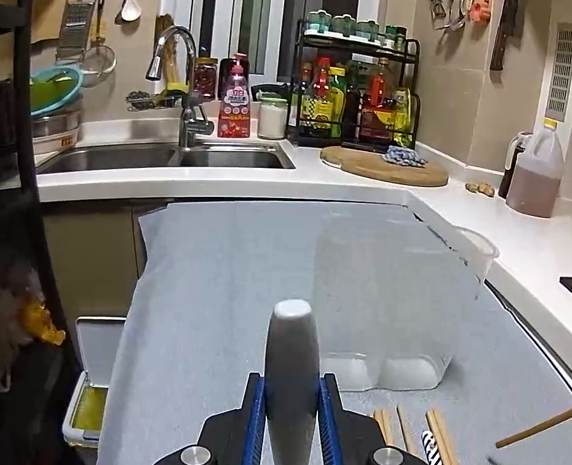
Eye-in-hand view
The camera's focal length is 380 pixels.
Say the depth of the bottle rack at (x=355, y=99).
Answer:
1.199 metres
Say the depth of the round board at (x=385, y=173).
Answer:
0.871 metres
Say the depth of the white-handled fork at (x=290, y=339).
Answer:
0.101 metres
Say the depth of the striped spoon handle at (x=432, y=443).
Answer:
0.268 metres
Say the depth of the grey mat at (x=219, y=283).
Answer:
0.484 metres
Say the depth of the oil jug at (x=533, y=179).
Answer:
0.773 metres
